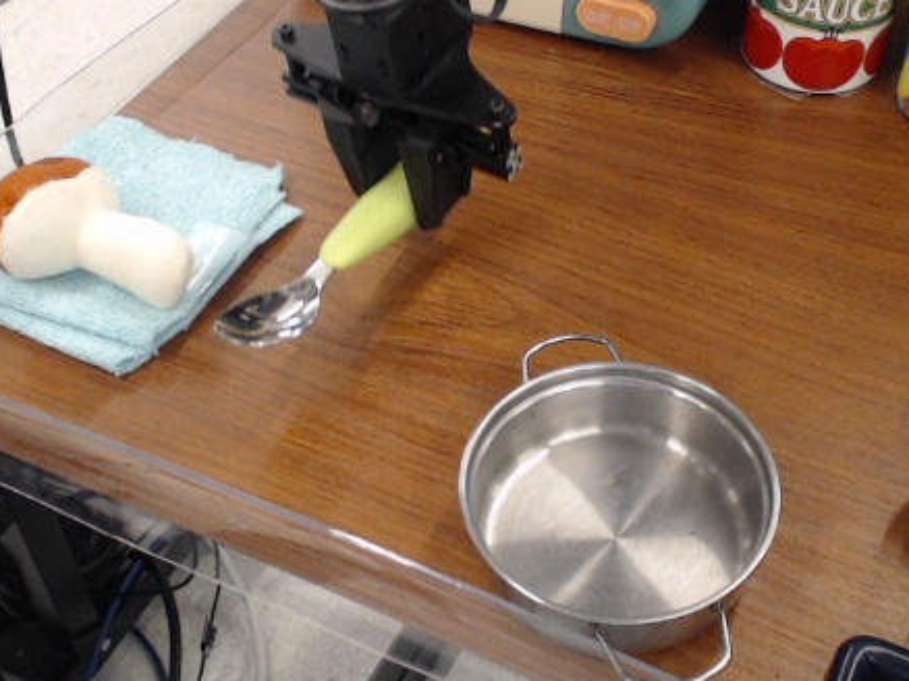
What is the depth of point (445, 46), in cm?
44.5
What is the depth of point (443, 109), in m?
0.431
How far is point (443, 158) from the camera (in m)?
0.447
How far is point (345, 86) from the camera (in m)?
0.458
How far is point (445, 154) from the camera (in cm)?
44.7
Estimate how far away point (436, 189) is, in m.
0.459
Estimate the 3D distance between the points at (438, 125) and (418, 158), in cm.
1.5
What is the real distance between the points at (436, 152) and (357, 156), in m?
0.044
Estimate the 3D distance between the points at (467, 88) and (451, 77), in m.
0.008
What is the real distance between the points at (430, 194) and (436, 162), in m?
0.020
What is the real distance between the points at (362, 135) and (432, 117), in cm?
3.9
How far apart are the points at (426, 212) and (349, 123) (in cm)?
4.4
